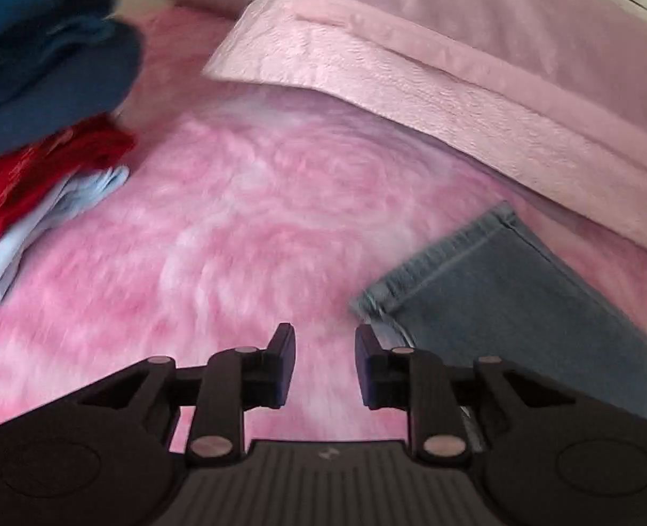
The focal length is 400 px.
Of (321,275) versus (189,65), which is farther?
(189,65)

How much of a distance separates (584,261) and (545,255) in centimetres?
4.0

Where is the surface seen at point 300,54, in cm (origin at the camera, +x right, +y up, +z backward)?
(-2.0, 17.4, -30.1)

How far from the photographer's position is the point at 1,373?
136 mm

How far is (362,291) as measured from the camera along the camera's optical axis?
0.681 feet

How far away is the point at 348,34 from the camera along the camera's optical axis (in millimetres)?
282

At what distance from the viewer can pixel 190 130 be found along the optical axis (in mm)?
283

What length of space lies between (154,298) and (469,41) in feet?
0.916

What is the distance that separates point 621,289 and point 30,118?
0.404 meters

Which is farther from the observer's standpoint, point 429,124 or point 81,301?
point 429,124

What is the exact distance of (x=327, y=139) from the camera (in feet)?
0.983

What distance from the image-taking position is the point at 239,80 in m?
0.343

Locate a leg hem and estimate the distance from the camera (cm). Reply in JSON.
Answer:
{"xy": [436, 258], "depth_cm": 22.7}

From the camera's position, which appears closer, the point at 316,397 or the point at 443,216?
the point at 316,397

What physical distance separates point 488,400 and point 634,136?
28.9 cm

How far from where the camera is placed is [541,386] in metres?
0.080

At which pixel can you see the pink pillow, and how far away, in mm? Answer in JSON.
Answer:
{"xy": [470, 54], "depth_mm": 260}

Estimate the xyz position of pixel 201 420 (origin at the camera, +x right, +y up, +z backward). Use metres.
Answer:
(-0.024, -0.031, -0.071)

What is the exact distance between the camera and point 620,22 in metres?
0.266
